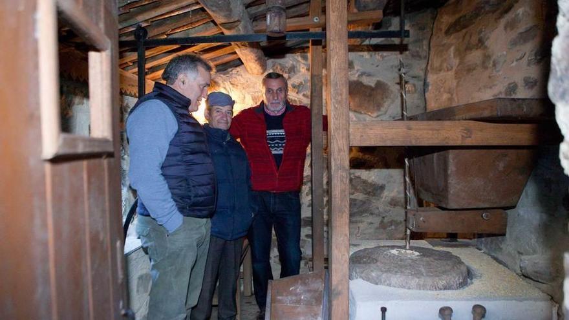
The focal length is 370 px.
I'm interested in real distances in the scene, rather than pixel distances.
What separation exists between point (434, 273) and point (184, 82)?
4.50ft

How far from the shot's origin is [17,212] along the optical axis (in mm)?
514

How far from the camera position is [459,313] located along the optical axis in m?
1.45

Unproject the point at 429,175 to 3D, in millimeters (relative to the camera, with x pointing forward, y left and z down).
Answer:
(1854, -723, 77)

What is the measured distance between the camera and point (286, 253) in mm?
2498

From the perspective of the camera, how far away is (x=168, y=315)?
5.12ft

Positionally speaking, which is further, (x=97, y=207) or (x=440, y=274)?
(x=440, y=274)

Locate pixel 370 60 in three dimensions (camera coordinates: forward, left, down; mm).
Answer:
(3197, -742, -856)

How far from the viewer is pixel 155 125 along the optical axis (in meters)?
1.48

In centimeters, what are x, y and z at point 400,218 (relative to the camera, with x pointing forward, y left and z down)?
(325, -101, 51)

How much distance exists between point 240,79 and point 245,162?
1.23 meters

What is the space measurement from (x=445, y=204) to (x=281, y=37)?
1237mm

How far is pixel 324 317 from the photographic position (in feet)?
5.76

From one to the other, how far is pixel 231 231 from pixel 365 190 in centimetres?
156

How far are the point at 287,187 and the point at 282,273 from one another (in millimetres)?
609

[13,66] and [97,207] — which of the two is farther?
[97,207]

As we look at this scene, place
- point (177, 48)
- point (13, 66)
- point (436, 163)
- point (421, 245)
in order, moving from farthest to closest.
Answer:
point (177, 48) → point (421, 245) → point (436, 163) → point (13, 66)

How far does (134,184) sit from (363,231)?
225 centimetres

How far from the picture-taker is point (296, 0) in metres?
2.54

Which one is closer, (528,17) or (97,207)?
(97,207)

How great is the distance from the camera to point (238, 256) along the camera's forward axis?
2.21m

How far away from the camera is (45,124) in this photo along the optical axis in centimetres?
52

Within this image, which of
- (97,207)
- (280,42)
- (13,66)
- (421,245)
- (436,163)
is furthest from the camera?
(280,42)
